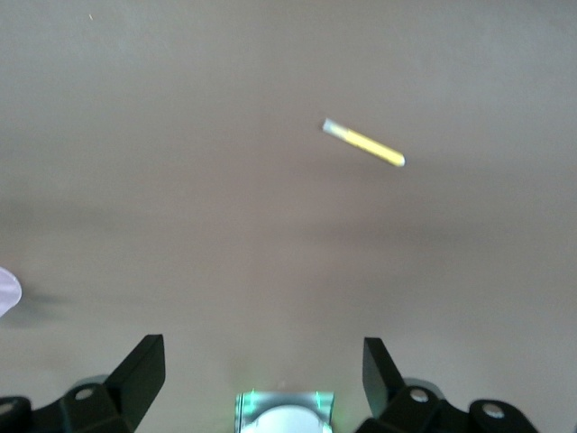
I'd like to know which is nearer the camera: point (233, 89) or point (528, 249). Point (233, 89)
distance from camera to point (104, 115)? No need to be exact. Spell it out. Nineteen inches
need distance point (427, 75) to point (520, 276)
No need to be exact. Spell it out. Sixteen inches
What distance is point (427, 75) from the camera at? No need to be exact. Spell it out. Nineteen inches
